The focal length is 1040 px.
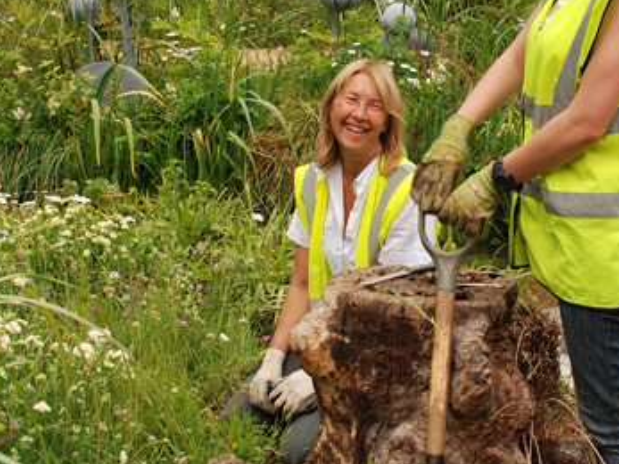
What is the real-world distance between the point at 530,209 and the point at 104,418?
4.58 feet

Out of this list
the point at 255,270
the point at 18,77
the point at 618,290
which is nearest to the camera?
the point at 618,290

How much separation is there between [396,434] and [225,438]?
29.4 inches

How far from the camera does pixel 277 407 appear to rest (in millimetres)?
3263

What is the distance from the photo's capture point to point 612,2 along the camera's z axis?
220 cm

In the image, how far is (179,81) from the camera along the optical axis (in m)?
5.56

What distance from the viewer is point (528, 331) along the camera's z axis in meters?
2.91

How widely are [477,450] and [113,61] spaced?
4039 millimetres

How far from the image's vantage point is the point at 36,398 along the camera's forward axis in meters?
2.82

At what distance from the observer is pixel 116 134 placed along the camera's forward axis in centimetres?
520

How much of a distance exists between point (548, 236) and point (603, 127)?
34 centimetres

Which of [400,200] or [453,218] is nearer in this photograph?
[453,218]

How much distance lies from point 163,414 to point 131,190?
199 centimetres

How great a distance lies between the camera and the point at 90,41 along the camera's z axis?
578cm

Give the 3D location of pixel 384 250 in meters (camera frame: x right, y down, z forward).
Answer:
(0.23, 0.06, 3.19)

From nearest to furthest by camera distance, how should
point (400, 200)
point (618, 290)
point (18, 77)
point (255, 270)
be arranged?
point (618, 290) < point (400, 200) < point (255, 270) < point (18, 77)

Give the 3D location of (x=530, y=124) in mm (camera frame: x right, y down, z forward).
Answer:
(552, -269, 2565)

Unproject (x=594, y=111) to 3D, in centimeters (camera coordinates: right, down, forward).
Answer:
(62, -26, 224)

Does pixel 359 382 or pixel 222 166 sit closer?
pixel 359 382

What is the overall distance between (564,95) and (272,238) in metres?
2.62

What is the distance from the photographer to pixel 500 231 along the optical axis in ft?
16.2

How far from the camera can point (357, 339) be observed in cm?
262

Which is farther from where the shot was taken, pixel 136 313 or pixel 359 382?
pixel 136 313
